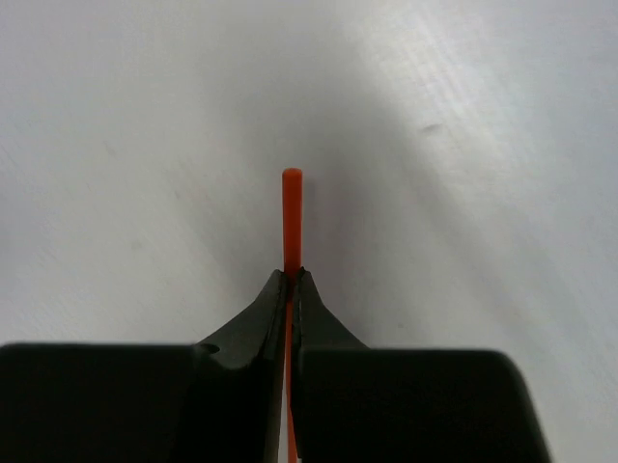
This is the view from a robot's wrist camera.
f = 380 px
From the camera, how far is the point at 222,267? [inches] roughly 7.7 inches
What depth does the camera see the point at 357,230 at? [inches] roughly 6.9 inches
If I drew a straight line from the point at 597,40 to the point at 357,230, how long would it be? [inches] roughly 4.5 inches
How far into the scene is the point at 125,72, counting from the camera? [inches] roughly 6.9 inches
i need the depth for the point at 597,40
[inches] roughly 5.4 inches
Need depth of the point at 79,171 from the camera. [inches] roughly 7.7 inches
camera to the point at 58,82 distance pls
[inches] roughly 7.2 inches
